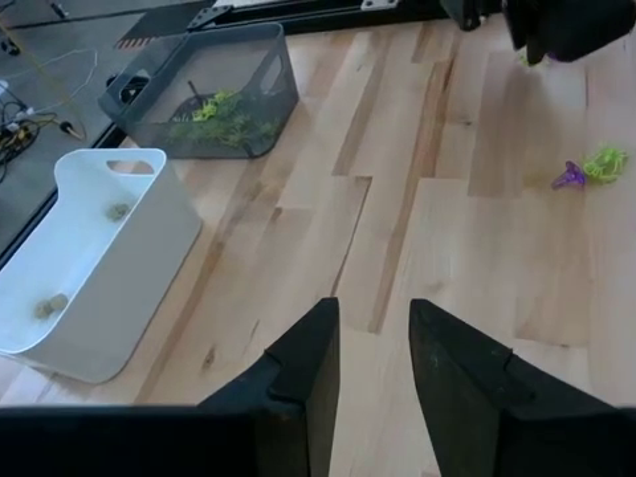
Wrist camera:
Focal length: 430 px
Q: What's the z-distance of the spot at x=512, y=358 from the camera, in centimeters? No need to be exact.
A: 7 cm
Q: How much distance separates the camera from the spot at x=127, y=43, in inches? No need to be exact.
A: 126 in
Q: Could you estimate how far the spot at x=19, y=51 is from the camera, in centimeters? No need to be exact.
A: 374 cm
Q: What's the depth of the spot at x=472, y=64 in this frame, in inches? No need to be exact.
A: 18 in
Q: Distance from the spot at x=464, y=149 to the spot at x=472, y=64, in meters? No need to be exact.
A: 0.14 m
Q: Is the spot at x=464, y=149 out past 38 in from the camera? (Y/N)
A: N
